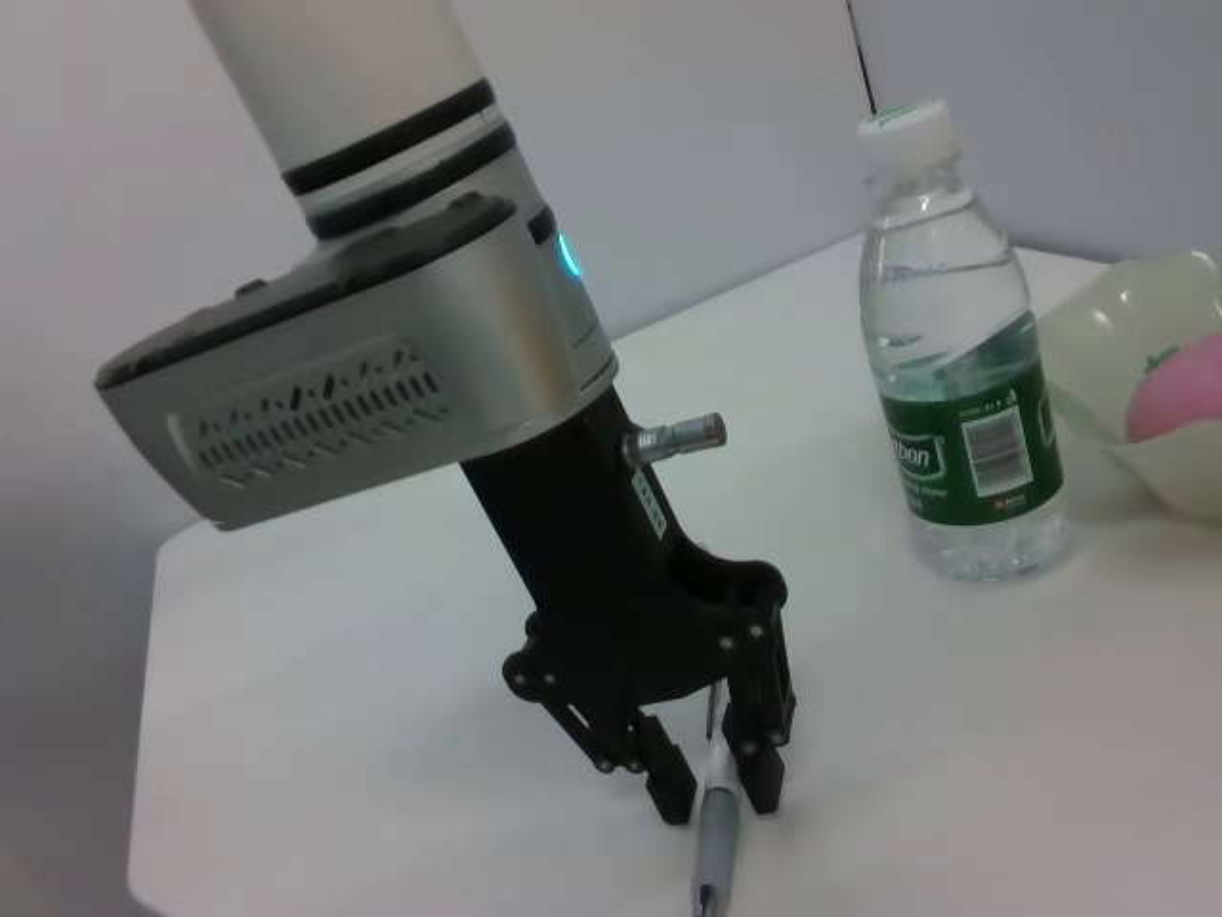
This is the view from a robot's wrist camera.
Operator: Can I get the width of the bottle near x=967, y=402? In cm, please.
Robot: Somewhere near 5.8 cm.
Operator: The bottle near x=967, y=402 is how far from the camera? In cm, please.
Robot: Roughly 40.3 cm.
